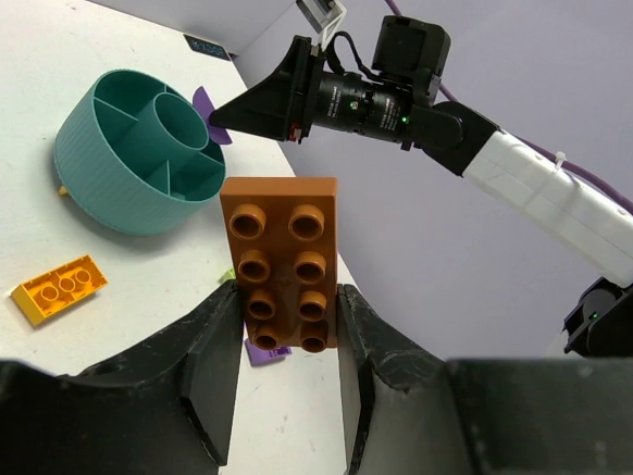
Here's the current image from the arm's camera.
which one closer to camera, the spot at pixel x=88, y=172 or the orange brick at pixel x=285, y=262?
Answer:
the orange brick at pixel x=285, y=262
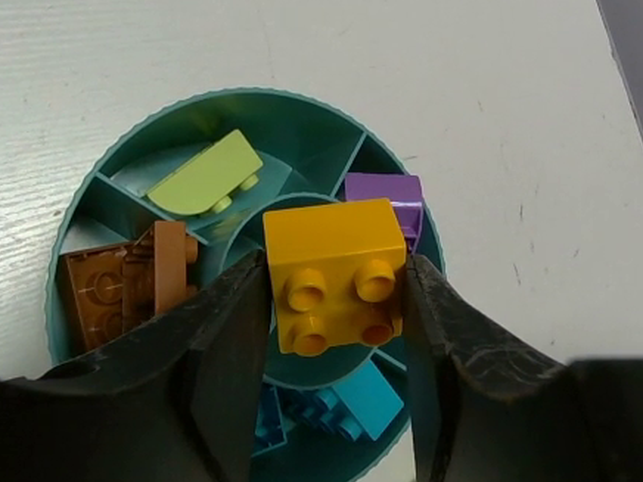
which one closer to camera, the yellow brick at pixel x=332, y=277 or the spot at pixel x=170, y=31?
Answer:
the yellow brick at pixel x=332, y=277
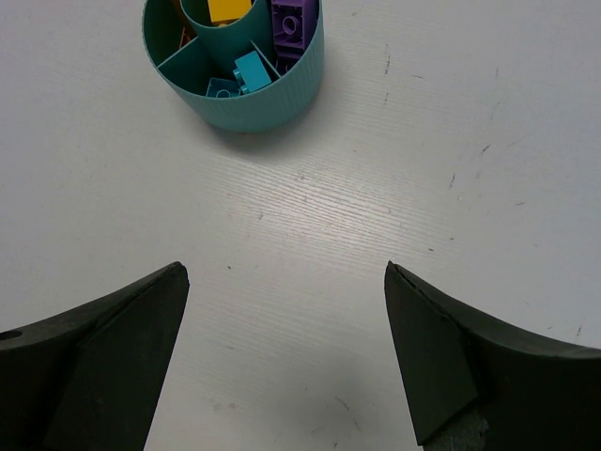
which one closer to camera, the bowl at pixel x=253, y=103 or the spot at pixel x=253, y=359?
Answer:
the bowl at pixel x=253, y=103
